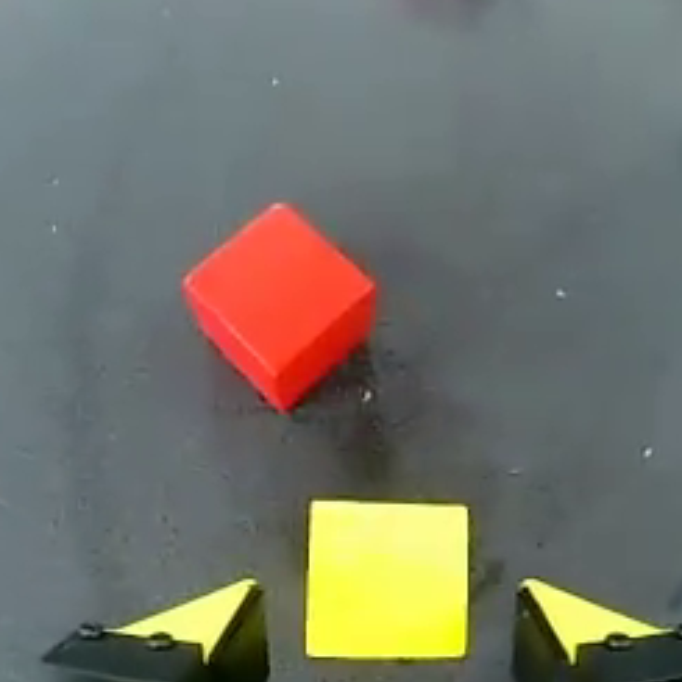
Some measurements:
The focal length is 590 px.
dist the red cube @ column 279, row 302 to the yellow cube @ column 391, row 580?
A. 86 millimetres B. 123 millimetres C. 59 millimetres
C
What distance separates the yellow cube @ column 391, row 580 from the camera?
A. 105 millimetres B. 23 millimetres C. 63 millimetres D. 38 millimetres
A
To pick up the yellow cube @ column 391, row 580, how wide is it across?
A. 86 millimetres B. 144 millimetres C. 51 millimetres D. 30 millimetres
D
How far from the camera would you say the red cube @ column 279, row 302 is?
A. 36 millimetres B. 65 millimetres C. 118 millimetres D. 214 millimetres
C
